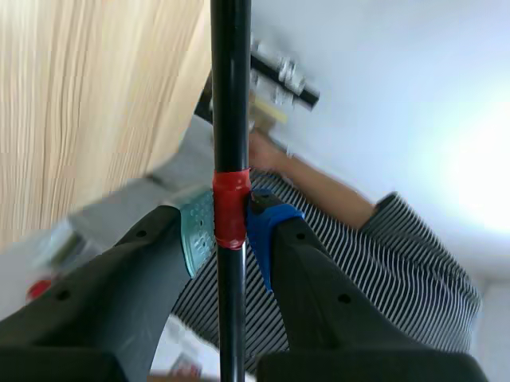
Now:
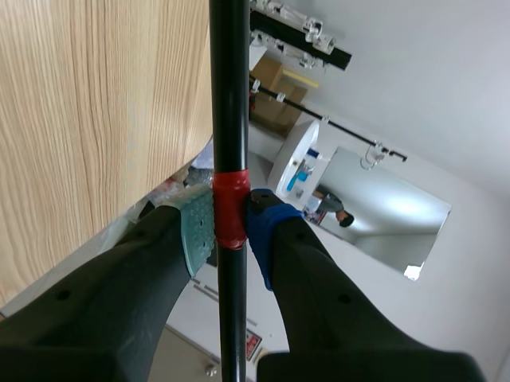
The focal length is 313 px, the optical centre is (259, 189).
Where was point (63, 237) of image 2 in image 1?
[5, 227]
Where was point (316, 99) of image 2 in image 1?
[283, 134]
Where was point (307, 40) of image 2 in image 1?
[281, 77]
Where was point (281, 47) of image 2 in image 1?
[256, 78]
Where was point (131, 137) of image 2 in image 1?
[97, 134]
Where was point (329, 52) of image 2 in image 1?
[299, 91]
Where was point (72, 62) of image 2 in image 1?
[51, 49]
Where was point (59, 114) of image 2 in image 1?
[28, 96]
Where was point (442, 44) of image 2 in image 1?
[399, 100]
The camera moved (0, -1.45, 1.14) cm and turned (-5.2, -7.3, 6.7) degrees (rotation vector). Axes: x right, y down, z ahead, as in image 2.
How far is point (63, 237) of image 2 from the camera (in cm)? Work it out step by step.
In image 1: (5, 227)
Lens distortion: too large to triangulate
Estimated depth ≈ 29.2 cm
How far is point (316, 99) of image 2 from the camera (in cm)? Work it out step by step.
In image 1: (283, 134)
Lens distortion: small
Corrected for the turn = (283, 134) rotated by (5.2, 7.3, -6.7) degrees = (316, 98)
Disparity in y = 98 − 99 = -1 px, too small to triangulate
Estimated depth ≈ 230.9 cm
